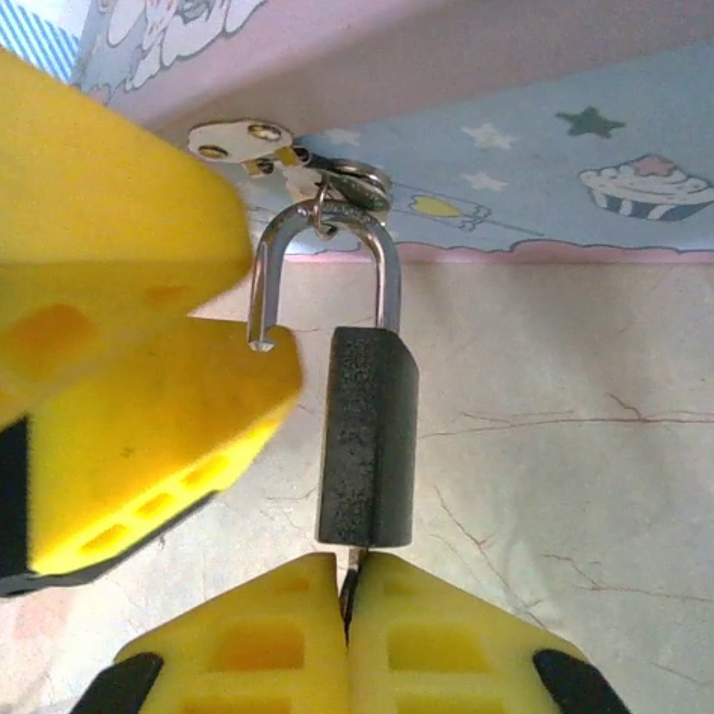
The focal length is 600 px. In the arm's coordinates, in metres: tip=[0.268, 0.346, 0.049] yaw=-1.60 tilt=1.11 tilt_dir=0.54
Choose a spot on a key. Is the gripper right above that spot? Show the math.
Key: pixel (350, 586)
Going straight down, the gripper lands at: (483, 591)
Error right in the picture ~ 0.011 m (as if seen from straight overhead; perspective puts the point's pixel left of the landing spot)
Error up in the picture ~ -0.001 m
Picture right, in the arm's axes = (cos(yaw), sin(yaw)) = (cos(-1.60), sin(-1.60)) = (-0.029, -1.000)
Picture up, in the arm's axes = (-sin(yaw), cos(yaw)) = (1.000, -0.029)
Move = error right * picture right + error up * picture up = 0.011 * (-0.029, -1.000) + (-0.001) * (1.000, -0.029) = (-0.001, -0.011) m
Goal = tip + move = (0.268, 0.346) + (-0.001, -0.011) = (0.267, 0.335) m
Length of the move = sqrt((-0.001)**2 + (-0.011)**2) = 0.011 m
Lined up (within 0.02 m)? 0.011 < 0.02, so yes
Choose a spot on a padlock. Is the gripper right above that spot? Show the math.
Padlock: pixel (367, 438)
Going straight down, the gripper lands at: (483, 591)
Error right in the picture ~ 0.016 m (as if seen from straight overhead; perspective puts the point's pixel left of the landing spot)
Error up in the picture ~ 0.018 m
Picture right, in the arm's axes = (cos(yaw), sin(yaw)) = (cos(-1.60), sin(-1.60)) = (-0.029, -1.000)
Picture up, in the arm's axes = (-sin(yaw), cos(yaw)) = (1.000, -0.029)
Move = error right * picture right + error up * picture up = 0.016 * (-0.029, -1.000) + 0.018 * (1.000, -0.029) = (0.018, -0.017) m
Goal = tip + move = (0.268, 0.346) + (0.018, -0.017) = (0.286, 0.329) m
Length of the move = sqrt(0.018**2 + (-0.017)**2) = 0.025 m
Lined up (within 0.02 m)? 0.025 >= 0.02, so no
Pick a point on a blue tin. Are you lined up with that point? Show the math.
Blue tin: pixel (586, 181)
Going straight down, the gripper lands at: (483, 591)
Error right in the picture ~ 0.047 m
Error up in the picture ~ 0.051 m
Picture right, in the arm's axes = (cos(yaw), sin(yaw)) = (cos(-1.60), sin(-1.60)) = (-0.029, -1.000)
Picture up, in the arm's axes = (-sin(yaw), cos(yaw)) = (1.000, -0.029)
Move = error right * picture right + error up * picture up = 0.047 * (-0.029, -1.000) + 0.051 * (1.000, -0.029) = (0.050, -0.048) m
Goal = tip + move = (0.268, 0.346) + (0.050, -0.048) = (0.318, 0.298) m
Length of the move = sqrt(0.050**2 + (-0.048)**2) = 0.069 m
Lined up (within 0.02 m)? 0.069 >= 0.02, so no
